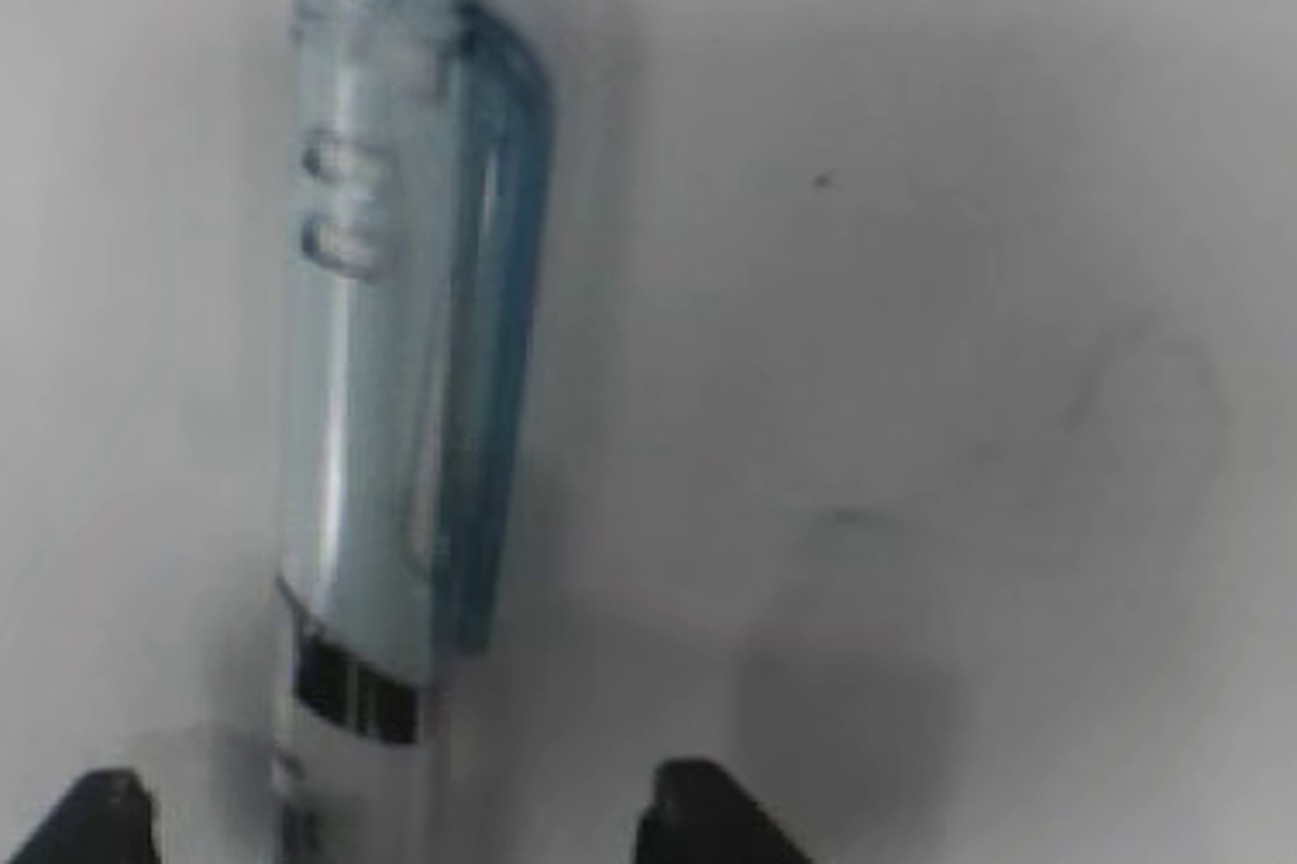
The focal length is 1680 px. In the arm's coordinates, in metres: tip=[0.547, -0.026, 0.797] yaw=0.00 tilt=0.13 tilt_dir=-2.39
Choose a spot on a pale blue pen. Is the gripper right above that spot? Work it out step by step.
Pale blue pen: at (421, 94)
Going straight down, the gripper lands at: (385, 816)
Gap right in the image ≈ 0.001 m
Gap up in the image ≈ 0.053 m
Image right, in the arm's axes = (cos(yaw), sin(yaw)) = (cos(0.00), sin(0.00)) = (1.000, 0.000)
Image up, in the arm's axes = (-sin(yaw), cos(yaw)) = (0.000, 1.000)
Move = gap right · image right + gap up · image up = 0.001 · (1.000, 0.000) + 0.053 · (0.000, 1.000) = (0.001, 0.053) m
New position = tip + move = (0.547, -0.026) + (0.001, 0.053) = (0.548, 0.027) m
Distance to move = √(0.001² + 0.053²) = 0.053 m
Lined up (within 0.02 m)? 0.053 ≥ 0.02, so no
